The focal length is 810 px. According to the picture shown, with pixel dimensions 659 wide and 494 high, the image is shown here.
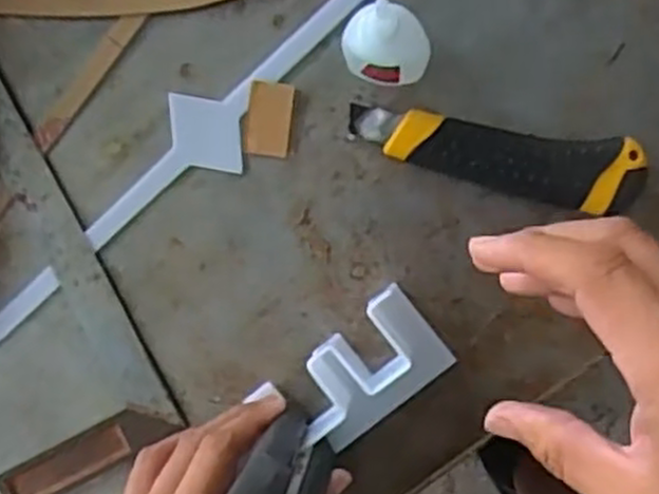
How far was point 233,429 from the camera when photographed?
0.402 metres

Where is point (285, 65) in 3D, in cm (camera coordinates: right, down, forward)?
(-2.4, -10.0, 45.5)

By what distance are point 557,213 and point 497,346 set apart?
8.1 cm

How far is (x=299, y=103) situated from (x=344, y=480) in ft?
0.677

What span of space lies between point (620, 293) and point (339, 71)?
248 mm

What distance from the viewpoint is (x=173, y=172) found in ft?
1.524

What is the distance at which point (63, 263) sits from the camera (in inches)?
18.53

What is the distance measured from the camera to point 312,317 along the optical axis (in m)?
0.460

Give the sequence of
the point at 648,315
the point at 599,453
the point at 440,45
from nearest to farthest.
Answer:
the point at 648,315, the point at 599,453, the point at 440,45

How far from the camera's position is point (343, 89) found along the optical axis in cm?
45.3

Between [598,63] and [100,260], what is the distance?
0.981 feet

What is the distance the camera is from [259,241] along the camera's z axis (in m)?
0.458

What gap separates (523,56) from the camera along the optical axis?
1.447 feet

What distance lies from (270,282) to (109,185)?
107 millimetres

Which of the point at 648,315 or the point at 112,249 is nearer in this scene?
the point at 648,315

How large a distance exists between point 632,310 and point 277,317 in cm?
24.8

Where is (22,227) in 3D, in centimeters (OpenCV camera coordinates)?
(-17.6, -1.1, 47.4)

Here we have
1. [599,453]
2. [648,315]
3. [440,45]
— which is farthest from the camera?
[440,45]

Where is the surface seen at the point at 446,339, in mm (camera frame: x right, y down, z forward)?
(65, 52, 451)

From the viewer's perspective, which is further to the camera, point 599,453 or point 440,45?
point 440,45

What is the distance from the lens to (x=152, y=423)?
18.34 inches

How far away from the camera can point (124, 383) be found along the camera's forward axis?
46.8cm
